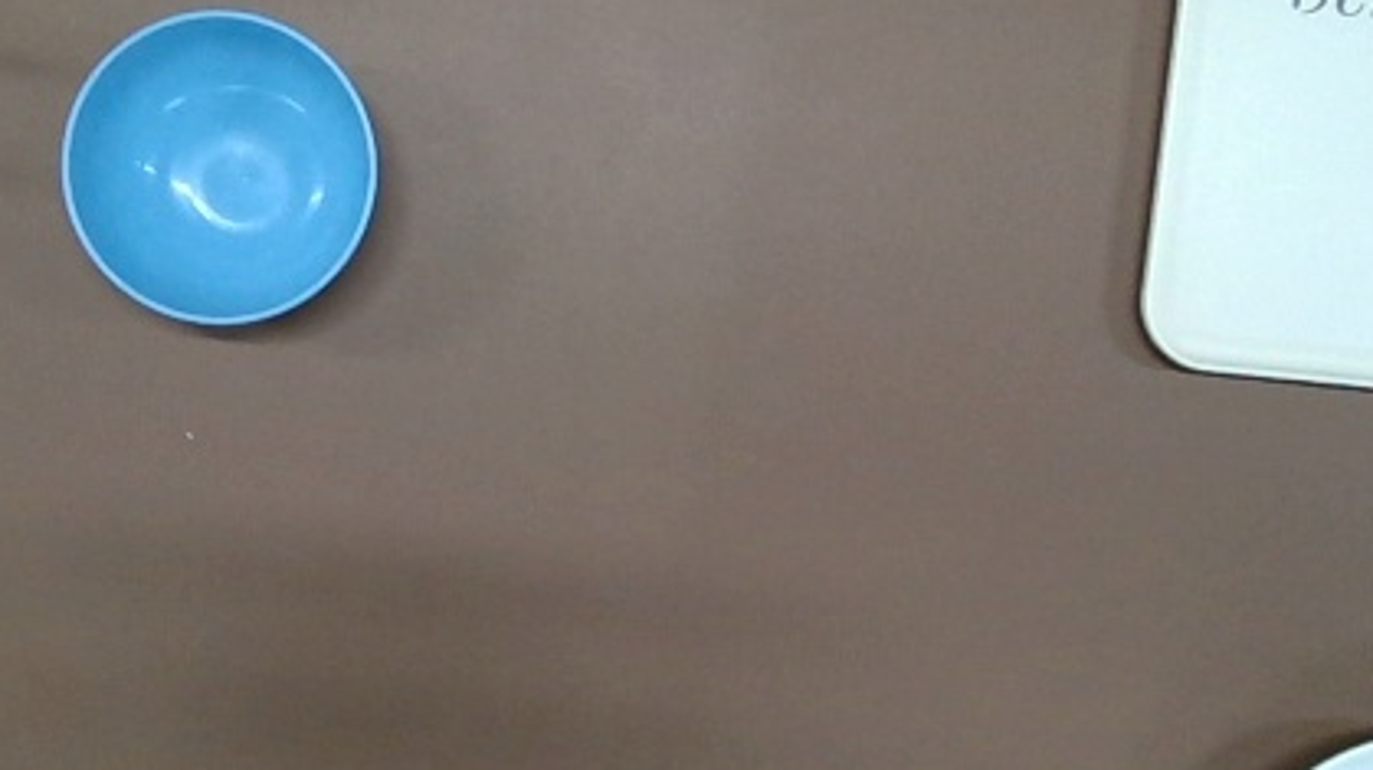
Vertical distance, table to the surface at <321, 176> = 1.6 cm
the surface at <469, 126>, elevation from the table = 0.0 cm
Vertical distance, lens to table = 60.2 cm
